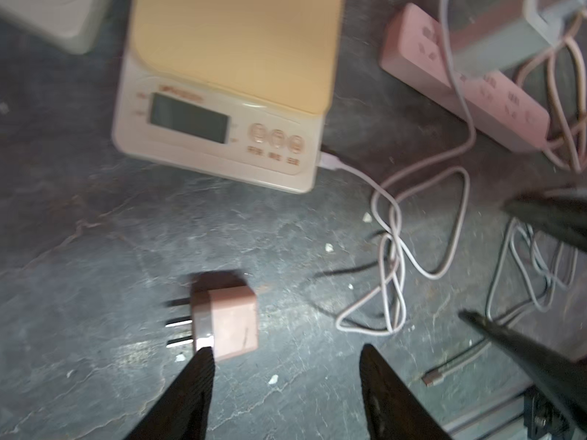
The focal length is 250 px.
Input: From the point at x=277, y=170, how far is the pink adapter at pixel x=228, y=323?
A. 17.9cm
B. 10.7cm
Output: B
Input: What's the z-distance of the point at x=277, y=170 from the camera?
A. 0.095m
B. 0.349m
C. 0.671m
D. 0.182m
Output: D
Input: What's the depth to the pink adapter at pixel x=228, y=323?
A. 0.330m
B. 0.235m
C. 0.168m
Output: C
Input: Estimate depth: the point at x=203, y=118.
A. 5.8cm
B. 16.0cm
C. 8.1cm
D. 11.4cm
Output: B
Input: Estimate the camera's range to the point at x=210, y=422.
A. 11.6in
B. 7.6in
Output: B
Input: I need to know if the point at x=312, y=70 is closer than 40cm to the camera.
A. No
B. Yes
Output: B
